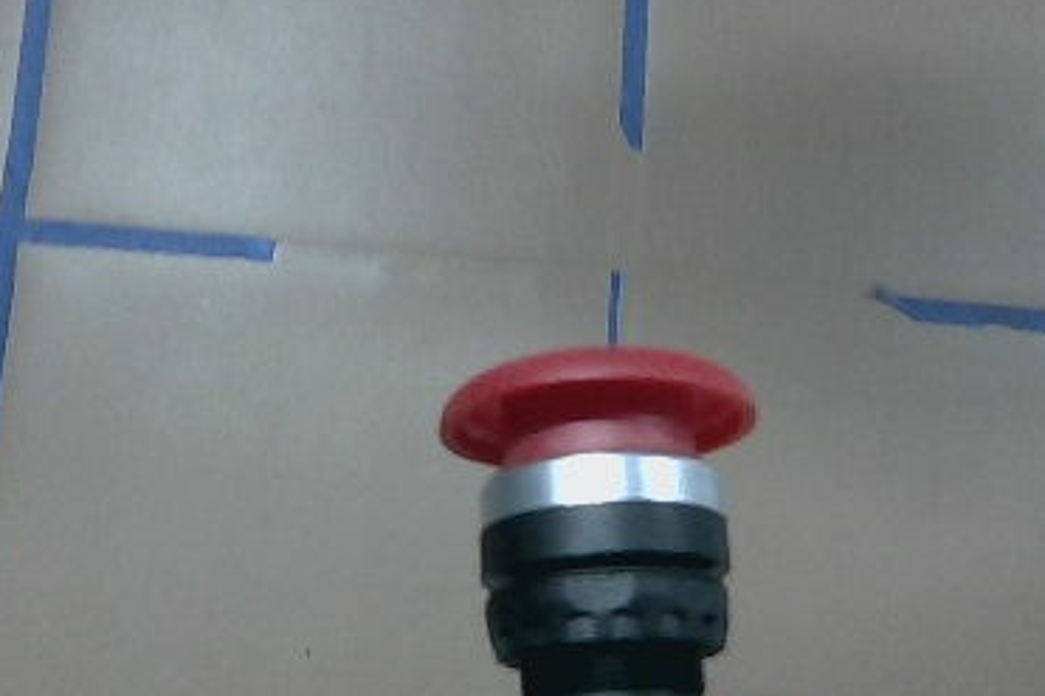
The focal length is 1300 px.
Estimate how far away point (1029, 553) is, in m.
0.506
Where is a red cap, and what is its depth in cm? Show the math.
Pixel: (643, 401)
Opposite edges: (445, 410), (751, 396)
Apparent size = sqrt((751 - 445)^2 + (410 - 396)^2) = 306 px
Actual size ≈ 4.1 cm
Depth = focal length * actual size / apparent size = 1300 * 4.1 / 306 = 17.4 cm
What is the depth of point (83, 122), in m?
0.511
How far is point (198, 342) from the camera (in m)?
0.498
